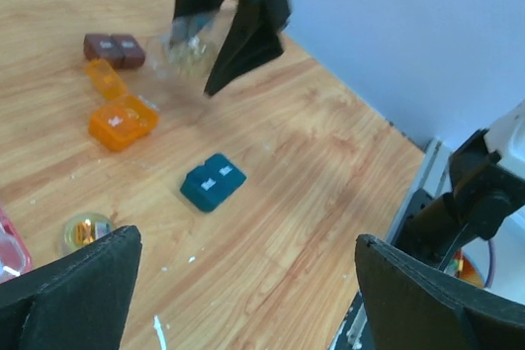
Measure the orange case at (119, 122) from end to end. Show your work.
True size ≈ 5.9 cm
Endpoints: (96, 138), (146, 105)
Size in pixels = √((146 − 96)² + (138 − 105)²) = 60 px
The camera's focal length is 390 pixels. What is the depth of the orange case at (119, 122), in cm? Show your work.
Depth = focal length × true size / size in pixels = 390 × 5.9 / 60 = 38.4 cm
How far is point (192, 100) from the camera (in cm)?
45.3
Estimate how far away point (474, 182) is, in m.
0.392
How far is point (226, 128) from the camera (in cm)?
45.1
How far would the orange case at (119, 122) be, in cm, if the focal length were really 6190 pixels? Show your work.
Depth = focal length × true size / size in pixels = 6190 × 5.9 / 60 = 608.7 cm
